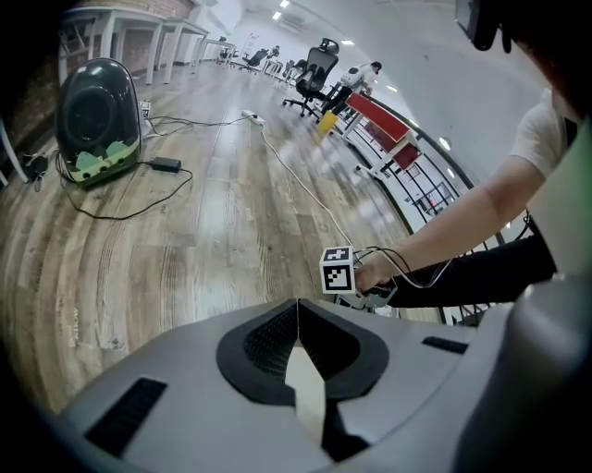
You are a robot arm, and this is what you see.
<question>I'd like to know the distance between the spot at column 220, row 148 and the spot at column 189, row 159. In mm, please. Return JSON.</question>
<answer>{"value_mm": 191}</answer>
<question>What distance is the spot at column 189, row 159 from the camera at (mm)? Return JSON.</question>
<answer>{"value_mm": 489}</answer>
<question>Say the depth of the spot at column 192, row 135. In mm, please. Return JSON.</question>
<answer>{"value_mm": 562}</answer>
